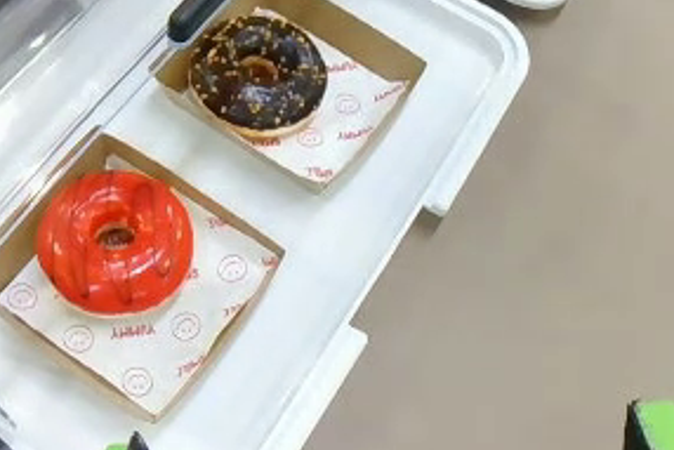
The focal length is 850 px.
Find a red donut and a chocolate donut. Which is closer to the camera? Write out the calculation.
Red donut: at (114, 232), depth ~ 49.6 cm
Chocolate donut: at (255, 67), depth ~ 56.8 cm
Depths: 49.6 < 56.8
Answer: red donut
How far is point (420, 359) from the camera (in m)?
0.516
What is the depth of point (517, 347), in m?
0.528
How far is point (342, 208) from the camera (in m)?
0.548
